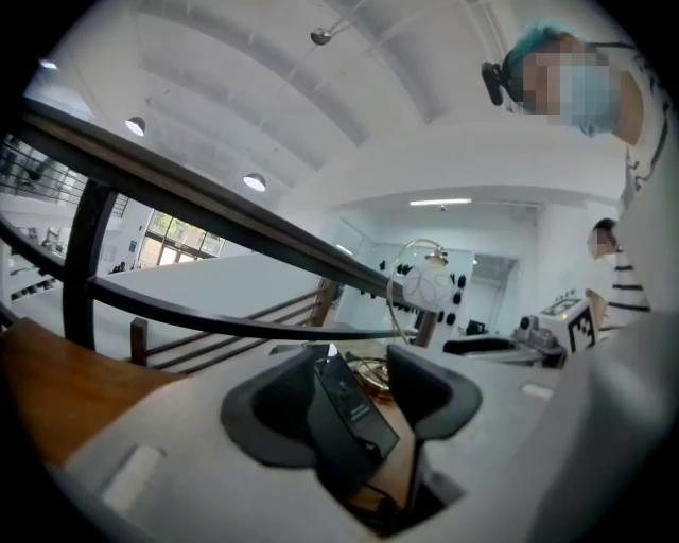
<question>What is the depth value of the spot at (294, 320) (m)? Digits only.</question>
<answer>2.064</answer>
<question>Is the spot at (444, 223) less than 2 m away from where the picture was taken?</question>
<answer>No</answer>
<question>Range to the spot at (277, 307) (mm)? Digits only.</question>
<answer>1866</answer>
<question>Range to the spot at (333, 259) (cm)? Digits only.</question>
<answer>40.8</answer>
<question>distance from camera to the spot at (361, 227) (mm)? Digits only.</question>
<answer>4350</answer>
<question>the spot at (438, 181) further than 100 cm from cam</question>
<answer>Yes</answer>
